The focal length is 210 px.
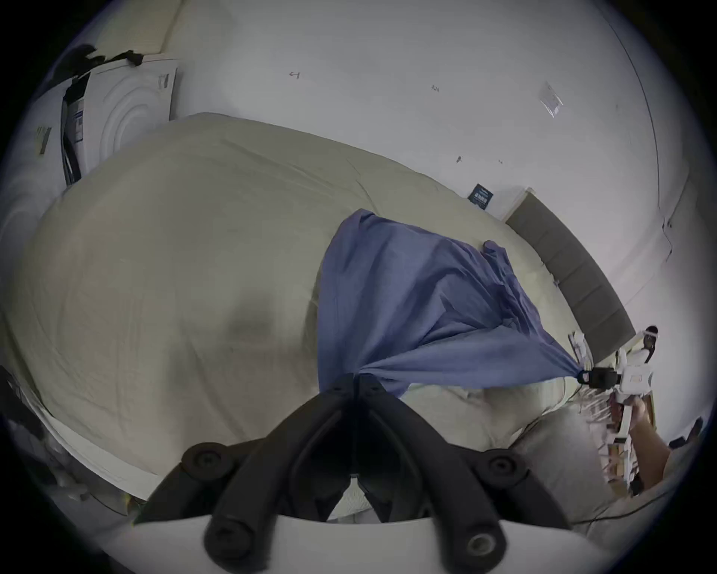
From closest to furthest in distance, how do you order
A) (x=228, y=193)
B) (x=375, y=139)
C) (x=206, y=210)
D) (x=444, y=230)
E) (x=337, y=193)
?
(x=206, y=210), (x=228, y=193), (x=337, y=193), (x=444, y=230), (x=375, y=139)

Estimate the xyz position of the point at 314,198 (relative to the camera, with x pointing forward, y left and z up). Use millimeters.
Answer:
(392, 88, 179)

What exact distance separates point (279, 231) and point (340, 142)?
87.7cm

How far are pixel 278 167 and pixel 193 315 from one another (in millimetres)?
402

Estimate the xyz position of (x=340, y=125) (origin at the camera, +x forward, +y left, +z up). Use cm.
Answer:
(83.0, 9.2, 79.2)

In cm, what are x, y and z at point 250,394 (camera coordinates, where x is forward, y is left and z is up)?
(16.5, 10.1, -9.9)

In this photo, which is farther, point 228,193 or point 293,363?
point 228,193

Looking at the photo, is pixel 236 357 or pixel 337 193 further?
pixel 337 193

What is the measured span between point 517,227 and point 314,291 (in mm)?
1479

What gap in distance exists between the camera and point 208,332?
179 millimetres

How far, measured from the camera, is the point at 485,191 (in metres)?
1.149

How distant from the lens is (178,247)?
0.699 feet

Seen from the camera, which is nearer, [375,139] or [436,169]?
[375,139]

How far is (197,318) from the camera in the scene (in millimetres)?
181

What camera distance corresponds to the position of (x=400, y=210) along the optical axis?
1.691 feet

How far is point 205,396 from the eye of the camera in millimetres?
145

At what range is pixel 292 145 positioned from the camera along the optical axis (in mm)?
580

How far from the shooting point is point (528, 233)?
40.95 inches

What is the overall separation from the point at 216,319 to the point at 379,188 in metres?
0.532

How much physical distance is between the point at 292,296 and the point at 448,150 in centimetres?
119.7

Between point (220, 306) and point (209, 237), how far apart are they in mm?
116

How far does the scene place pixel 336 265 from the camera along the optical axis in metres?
0.275

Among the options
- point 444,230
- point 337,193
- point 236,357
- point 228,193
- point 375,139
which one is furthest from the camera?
point 375,139
